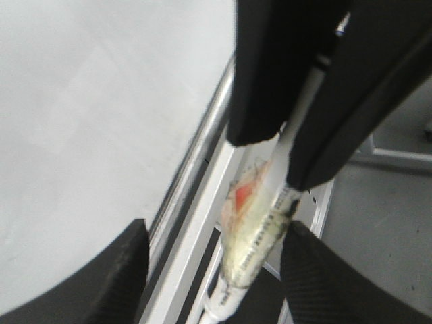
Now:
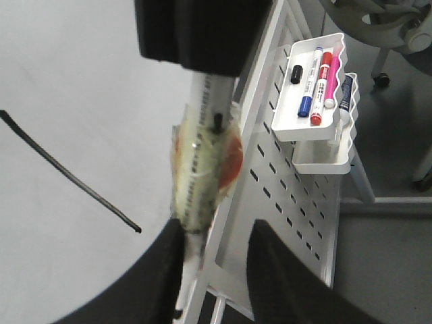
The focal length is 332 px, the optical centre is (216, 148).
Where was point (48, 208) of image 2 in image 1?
[54, 128]
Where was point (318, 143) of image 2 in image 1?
hidden
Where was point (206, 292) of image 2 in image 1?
[213, 229]
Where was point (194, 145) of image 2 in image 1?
moved
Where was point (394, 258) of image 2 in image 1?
[381, 208]
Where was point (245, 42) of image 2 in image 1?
moved
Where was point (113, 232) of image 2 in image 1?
[126, 162]
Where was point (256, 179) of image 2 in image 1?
hidden
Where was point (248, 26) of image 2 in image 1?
moved
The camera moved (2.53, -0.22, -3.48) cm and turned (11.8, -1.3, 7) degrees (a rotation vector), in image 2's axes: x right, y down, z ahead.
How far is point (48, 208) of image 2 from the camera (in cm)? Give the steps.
Match in image 1: (54, 128)
Lens distortion: small
With the camera's turn undone = (54, 128) rotated by (-11.8, 1.3, -7) degrees = (64, 216)
Shift in x = 64 - 48 = 16 px
Pixels from centre = 64 - 216 = -152 px
Depth = (focal length * move right - pixels from centre * move ahead) / shift = (332 * 2.53 - (-152) * (-3.48)) / 16 = (839.96 - 528.96) / 16 = 311 / 16 = 19.4 cm
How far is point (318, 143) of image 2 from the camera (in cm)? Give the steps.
Match in image 1: hidden, so can't triangulate
Depth by eye ≈ 54.7 cm
